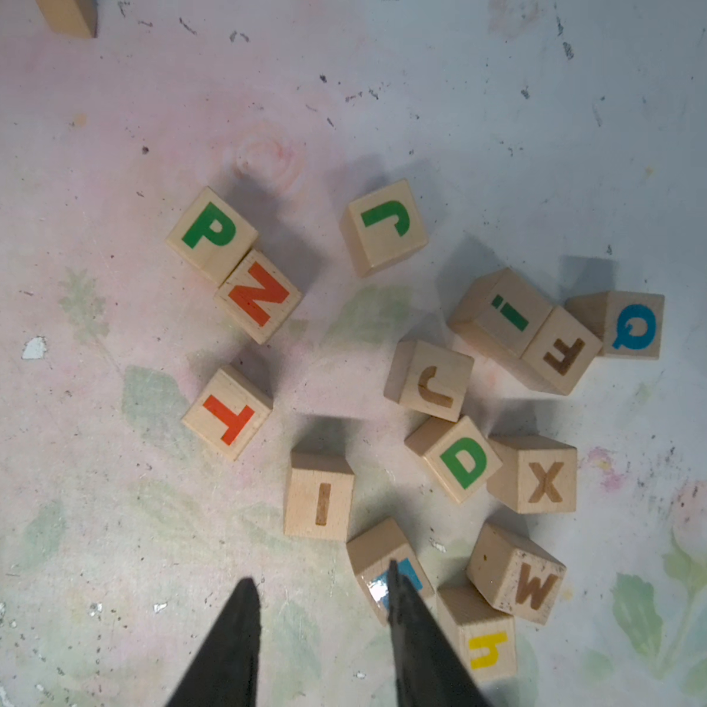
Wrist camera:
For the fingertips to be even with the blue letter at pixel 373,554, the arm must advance 7.1 cm.
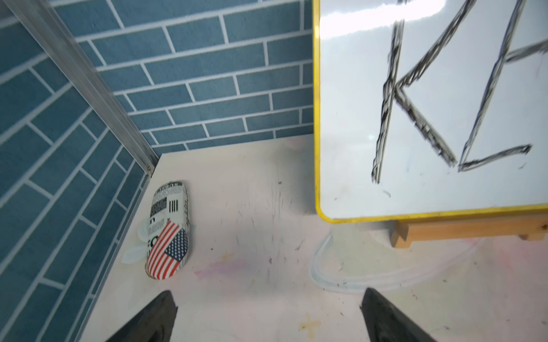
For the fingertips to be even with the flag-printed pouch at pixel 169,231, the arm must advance 15.5 cm.
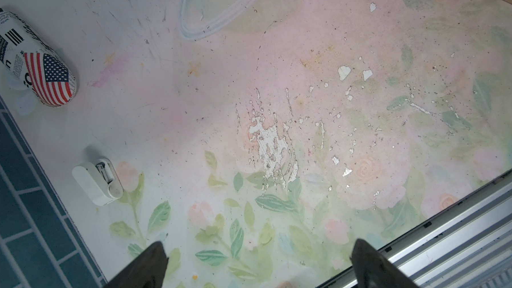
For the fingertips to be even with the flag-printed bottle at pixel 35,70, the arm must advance 21.5 cm.
